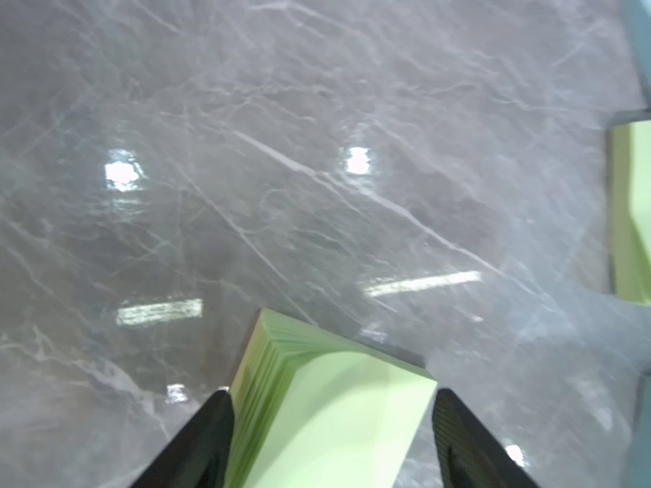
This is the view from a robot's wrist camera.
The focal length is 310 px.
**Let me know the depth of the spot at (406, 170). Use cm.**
From where the picture was taken, the spot at (406, 170) is about 12.5 cm away.

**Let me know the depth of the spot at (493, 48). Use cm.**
From where the picture was taken, the spot at (493, 48) is about 12.4 cm away.

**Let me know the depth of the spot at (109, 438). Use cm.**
From where the picture was taken, the spot at (109, 438) is about 12.2 cm away.

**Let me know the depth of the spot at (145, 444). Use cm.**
From where the picture was taken, the spot at (145, 444) is about 12.4 cm away.

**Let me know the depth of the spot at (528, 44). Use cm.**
From where the picture was taken, the spot at (528, 44) is about 12.6 cm away.

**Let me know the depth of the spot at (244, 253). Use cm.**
From where the picture was taken, the spot at (244, 253) is about 12.0 cm away.

